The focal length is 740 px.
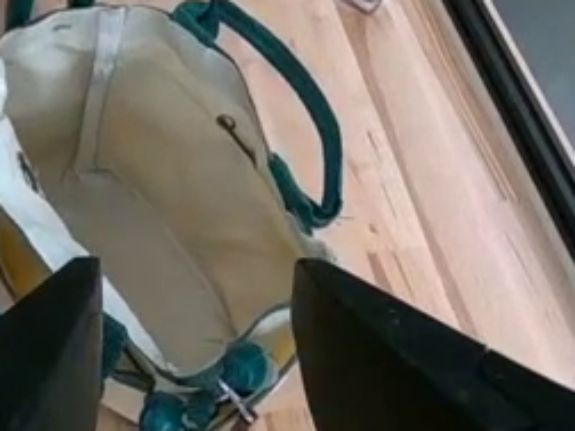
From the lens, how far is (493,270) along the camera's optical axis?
20.15 inches

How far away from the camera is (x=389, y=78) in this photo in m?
0.574

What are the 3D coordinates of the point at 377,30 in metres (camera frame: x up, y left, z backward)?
(0.146, -0.068, -0.597)

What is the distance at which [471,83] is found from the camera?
592 millimetres

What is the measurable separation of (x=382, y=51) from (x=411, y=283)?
0.638 feet

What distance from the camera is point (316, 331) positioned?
97 mm

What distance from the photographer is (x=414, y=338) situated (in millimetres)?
82

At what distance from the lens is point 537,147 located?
559 mm

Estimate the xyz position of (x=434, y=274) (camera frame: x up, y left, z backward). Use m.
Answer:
(-0.036, -0.089, -0.498)

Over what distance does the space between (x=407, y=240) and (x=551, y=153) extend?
13.0 cm

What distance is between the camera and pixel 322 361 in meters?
0.096

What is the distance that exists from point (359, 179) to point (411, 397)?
449 millimetres

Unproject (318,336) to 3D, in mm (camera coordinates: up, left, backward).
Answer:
(-15, -3, -98)

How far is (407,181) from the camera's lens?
53.0cm

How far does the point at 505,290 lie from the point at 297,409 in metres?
0.162

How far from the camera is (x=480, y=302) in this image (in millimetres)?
497
